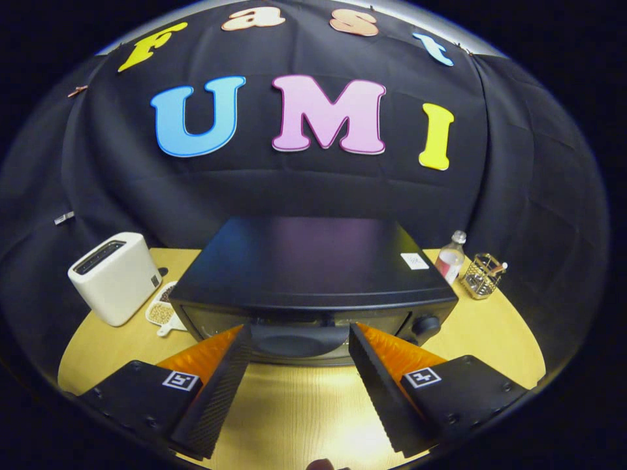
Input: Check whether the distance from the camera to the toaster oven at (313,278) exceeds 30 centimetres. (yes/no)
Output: no
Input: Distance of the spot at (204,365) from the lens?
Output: 7.7 centimetres
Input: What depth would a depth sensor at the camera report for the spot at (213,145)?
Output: 54.4 centimetres
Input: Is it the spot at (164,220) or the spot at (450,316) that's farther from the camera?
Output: the spot at (164,220)
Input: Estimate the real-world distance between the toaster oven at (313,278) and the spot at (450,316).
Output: 36.5 centimetres
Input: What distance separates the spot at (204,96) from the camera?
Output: 45.5 centimetres
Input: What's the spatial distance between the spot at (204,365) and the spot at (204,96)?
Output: 73.5 centimetres
